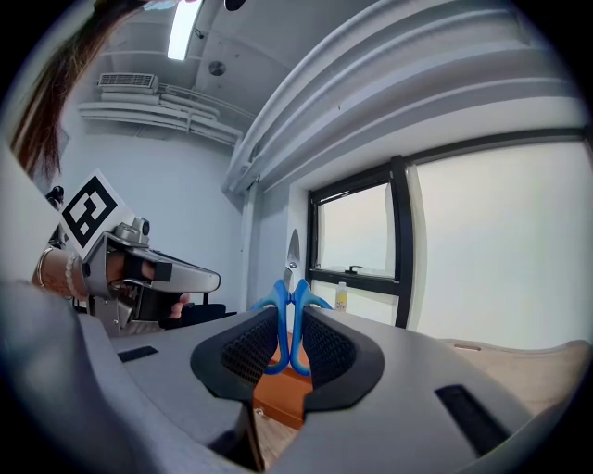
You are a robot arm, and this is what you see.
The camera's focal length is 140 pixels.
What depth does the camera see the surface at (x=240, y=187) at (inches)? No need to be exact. ~69 inches
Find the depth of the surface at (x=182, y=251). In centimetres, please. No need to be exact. ~150 centimetres
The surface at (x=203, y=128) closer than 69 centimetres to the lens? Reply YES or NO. NO
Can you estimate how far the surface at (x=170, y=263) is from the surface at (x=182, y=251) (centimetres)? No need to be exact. ~192 centimetres
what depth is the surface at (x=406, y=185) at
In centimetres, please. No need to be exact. ~74 centimetres
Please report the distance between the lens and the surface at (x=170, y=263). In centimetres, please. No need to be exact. ~11 centimetres
